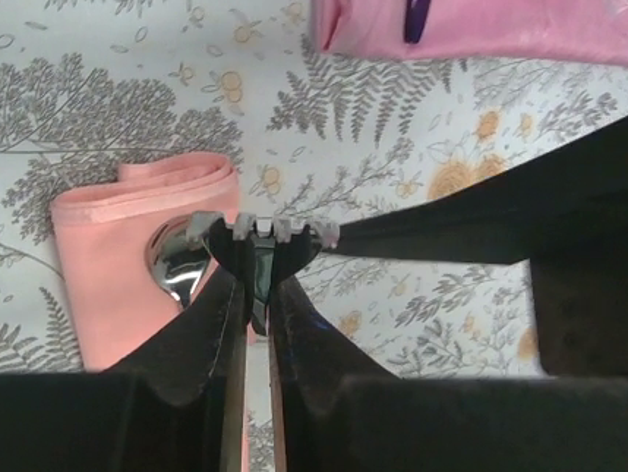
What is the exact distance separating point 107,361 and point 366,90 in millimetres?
211

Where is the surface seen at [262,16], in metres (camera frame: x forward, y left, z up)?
(0.287, 0.026, 0.112)

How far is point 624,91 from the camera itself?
511mm

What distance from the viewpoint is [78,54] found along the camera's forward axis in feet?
0.789

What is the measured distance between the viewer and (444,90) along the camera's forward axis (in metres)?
0.382

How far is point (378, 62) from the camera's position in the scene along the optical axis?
0.340m

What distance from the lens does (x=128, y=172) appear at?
0.261 metres

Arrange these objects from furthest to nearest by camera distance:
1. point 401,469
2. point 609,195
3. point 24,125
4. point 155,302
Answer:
1. point 155,302
2. point 24,125
3. point 609,195
4. point 401,469

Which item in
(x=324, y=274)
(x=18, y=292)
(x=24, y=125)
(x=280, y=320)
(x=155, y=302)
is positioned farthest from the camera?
(x=324, y=274)

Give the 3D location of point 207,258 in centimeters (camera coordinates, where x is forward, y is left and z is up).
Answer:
(29.7, 5.6, -1.2)

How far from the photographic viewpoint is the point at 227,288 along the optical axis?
0.121m

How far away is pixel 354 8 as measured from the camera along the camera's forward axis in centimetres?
29.1

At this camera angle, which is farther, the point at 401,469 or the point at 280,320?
the point at 280,320

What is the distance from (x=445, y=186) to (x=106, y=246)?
248 millimetres

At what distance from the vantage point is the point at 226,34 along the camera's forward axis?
0.913ft

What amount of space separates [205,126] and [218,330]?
210mm

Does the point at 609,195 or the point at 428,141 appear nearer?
the point at 609,195

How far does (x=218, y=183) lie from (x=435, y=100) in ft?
0.574

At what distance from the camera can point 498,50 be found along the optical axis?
14.93 inches

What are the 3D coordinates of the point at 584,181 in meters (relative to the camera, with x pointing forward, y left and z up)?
(0.144, -0.065, 0.013)

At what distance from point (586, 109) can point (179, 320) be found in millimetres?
474

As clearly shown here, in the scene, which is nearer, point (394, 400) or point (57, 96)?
point (394, 400)

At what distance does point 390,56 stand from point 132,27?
0.154 meters
